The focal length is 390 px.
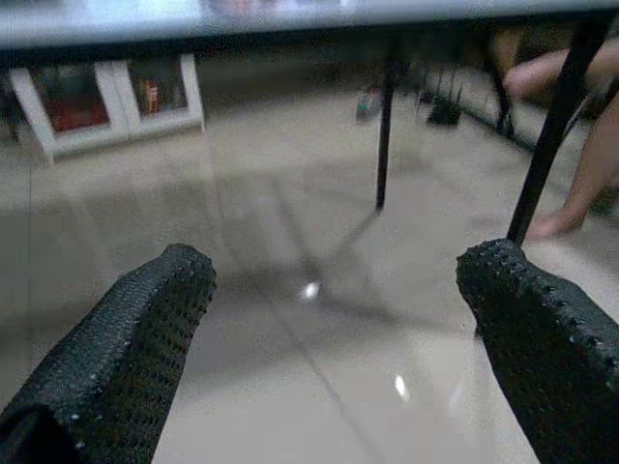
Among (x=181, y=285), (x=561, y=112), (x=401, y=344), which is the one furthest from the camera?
(x=401, y=344)

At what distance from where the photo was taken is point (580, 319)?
6.4cm

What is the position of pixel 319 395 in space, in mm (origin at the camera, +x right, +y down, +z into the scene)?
(17, 327, 767)

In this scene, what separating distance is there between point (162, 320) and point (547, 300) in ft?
0.227

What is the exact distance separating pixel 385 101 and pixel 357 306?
1.962ft

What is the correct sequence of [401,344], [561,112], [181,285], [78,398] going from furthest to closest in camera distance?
[401,344] → [561,112] → [181,285] → [78,398]

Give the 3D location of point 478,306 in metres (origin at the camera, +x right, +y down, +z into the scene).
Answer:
(0.039, 0.018, 0.092)

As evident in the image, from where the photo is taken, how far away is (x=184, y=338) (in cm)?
8.5

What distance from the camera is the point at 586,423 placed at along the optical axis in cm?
6.2

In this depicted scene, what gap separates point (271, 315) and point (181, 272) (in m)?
0.860

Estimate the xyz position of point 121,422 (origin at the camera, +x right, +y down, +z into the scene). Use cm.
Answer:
(-2.9, 3.0, 6.0)

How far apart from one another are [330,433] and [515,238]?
0.484 meters

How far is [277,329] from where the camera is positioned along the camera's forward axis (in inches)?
34.95

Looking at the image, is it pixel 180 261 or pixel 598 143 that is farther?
pixel 598 143

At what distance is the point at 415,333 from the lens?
88.3 cm

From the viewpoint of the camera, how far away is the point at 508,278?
0.249ft

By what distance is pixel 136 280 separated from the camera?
0.075m

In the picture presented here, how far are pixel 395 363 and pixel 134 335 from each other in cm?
84.4

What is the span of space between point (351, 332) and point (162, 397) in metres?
0.854

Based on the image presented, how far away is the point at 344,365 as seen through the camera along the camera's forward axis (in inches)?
32.76

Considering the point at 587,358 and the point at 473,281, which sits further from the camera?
the point at 473,281

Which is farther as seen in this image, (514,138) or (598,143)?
(598,143)

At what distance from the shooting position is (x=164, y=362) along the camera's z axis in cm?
7.4
